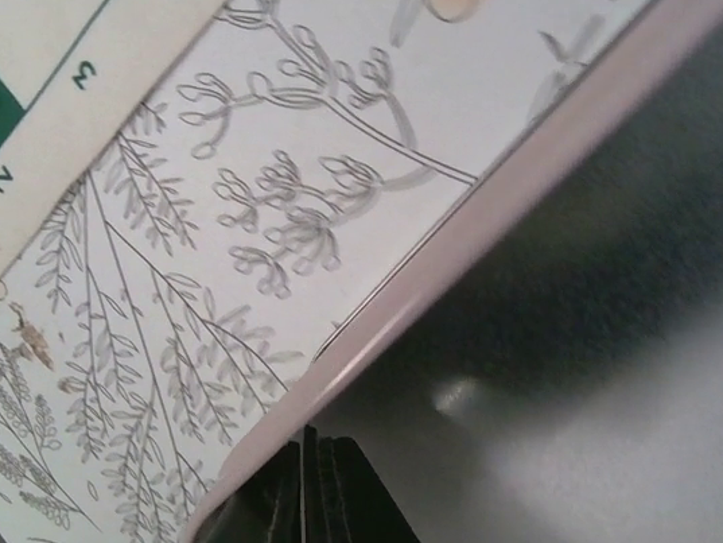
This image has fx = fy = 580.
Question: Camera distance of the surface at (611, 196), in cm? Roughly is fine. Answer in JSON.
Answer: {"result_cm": 11}

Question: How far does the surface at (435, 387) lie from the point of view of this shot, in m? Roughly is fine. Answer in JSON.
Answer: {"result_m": 0.12}

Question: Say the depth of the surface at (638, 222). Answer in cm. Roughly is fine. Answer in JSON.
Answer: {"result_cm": 11}

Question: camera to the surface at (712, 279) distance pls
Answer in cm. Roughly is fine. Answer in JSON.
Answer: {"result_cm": 11}

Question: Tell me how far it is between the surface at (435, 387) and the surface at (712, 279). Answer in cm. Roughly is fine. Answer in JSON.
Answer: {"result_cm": 5}

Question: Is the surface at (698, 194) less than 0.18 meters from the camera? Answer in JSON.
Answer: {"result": true}

